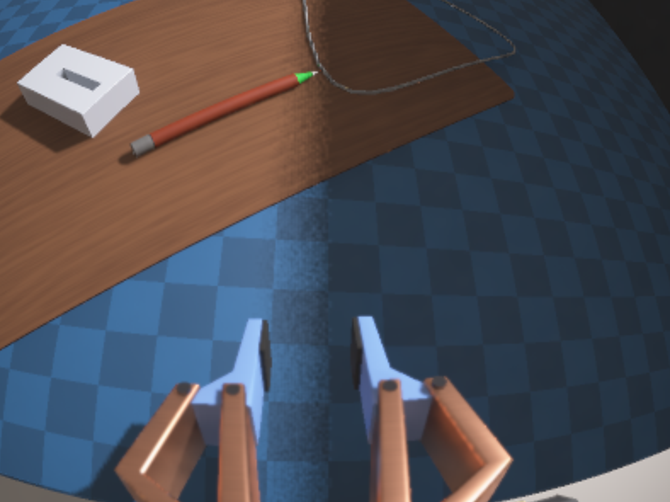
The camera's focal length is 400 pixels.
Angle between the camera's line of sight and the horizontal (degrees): 63
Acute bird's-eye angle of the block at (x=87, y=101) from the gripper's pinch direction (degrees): 29
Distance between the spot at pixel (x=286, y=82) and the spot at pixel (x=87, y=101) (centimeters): 13.9
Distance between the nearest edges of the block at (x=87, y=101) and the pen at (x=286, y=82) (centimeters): 3.6
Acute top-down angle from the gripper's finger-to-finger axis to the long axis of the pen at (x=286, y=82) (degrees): 34
